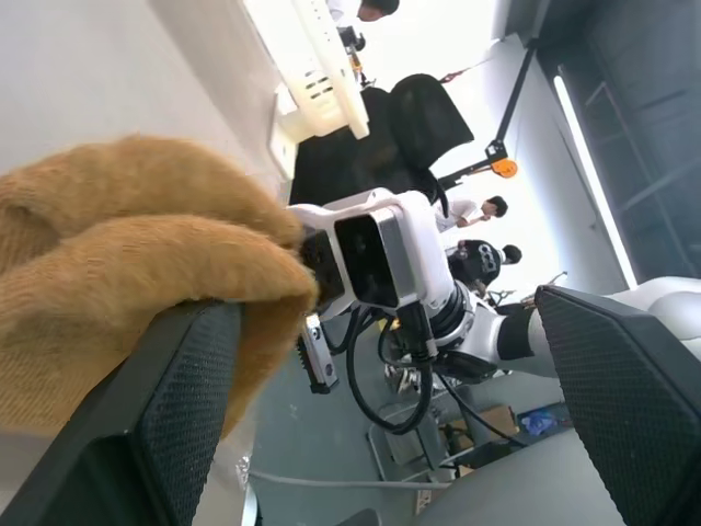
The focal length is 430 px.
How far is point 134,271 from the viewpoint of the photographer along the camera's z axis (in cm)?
7.5

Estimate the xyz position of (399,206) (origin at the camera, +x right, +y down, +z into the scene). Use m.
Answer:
(0.019, -0.023, 0.177)

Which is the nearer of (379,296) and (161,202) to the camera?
(161,202)

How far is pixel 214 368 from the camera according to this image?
8.0cm

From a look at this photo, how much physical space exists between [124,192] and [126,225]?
0.017 m

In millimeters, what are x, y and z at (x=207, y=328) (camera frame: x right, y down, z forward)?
(-26, 11, 77)

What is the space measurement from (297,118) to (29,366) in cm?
44.0

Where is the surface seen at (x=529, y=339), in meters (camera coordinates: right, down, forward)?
(0.146, 0.062, 0.357)

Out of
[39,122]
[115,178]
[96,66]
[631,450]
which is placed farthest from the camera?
[96,66]

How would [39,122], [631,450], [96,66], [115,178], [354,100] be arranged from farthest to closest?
1. [354,100]
2. [96,66]
3. [39,122]
4. [115,178]
5. [631,450]

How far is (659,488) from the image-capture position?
6.2cm

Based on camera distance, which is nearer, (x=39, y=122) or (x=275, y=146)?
(x=39, y=122)

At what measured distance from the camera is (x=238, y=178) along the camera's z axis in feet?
0.356

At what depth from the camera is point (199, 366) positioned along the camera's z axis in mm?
73

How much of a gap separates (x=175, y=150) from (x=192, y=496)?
0.071m

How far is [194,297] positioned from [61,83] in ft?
0.553

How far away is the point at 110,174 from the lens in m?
0.089

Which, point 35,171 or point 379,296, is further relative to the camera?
point 379,296

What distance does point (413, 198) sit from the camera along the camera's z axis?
0.582ft

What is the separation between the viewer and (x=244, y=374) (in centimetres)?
11.0

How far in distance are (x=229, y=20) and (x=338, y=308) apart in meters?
0.401

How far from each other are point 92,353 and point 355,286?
124 mm

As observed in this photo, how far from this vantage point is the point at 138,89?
9.75 inches
